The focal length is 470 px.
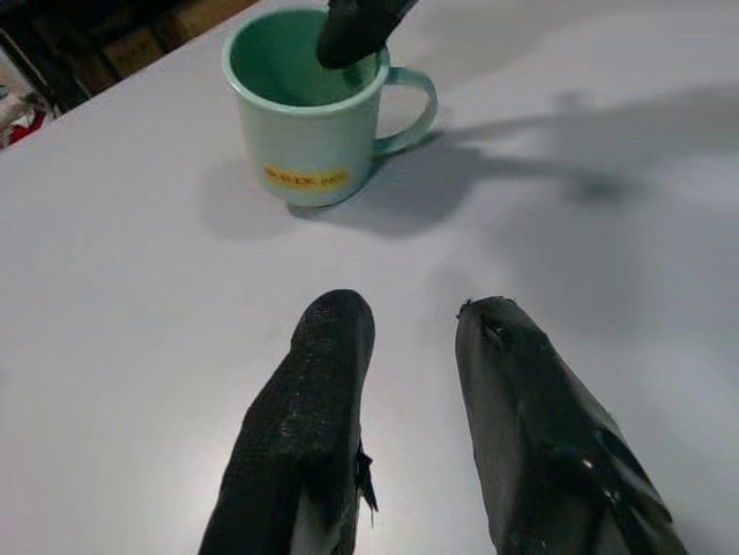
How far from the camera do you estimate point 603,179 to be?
25.2 centimetres

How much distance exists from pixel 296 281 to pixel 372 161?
9.6cm

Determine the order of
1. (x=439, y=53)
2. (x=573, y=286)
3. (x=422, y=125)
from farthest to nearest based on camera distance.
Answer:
(x=439, y=53) > (x=422, y=125) > (x=573, y=286)

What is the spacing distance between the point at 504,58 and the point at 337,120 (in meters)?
0.175

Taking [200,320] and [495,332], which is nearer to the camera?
[495,332]

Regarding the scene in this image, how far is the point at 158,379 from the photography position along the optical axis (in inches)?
9.26

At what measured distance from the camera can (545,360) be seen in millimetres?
70

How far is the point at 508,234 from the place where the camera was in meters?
0.244

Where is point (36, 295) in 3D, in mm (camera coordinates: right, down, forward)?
(-211, 13, 296)

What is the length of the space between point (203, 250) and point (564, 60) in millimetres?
265

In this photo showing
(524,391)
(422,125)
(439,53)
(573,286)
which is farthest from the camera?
(439,53)

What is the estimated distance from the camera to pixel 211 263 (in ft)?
0.908

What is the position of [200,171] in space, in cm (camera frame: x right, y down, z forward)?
(-12.2, -7.3, 33.4)

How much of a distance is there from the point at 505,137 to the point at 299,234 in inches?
5.39

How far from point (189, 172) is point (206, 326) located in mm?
139

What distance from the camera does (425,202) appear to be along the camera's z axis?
0.879 feet

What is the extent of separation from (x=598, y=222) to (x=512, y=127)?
87mm

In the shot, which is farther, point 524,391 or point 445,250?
point 445,250

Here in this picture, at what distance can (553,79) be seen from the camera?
12.16 inches

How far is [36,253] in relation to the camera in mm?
323

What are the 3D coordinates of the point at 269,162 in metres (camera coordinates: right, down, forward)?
(-0.055, -0.059, 0.250)

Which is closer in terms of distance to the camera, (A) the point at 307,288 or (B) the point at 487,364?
(B) the point at 487,364

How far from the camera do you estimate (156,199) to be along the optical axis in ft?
1.073
